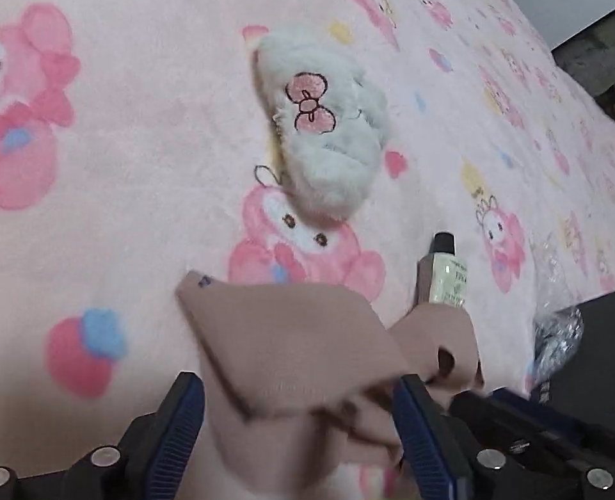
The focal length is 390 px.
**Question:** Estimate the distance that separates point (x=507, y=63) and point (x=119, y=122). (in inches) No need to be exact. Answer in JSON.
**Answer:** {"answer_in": 22}

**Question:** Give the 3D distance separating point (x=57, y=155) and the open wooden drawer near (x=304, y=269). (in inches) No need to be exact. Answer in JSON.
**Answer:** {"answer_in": null}

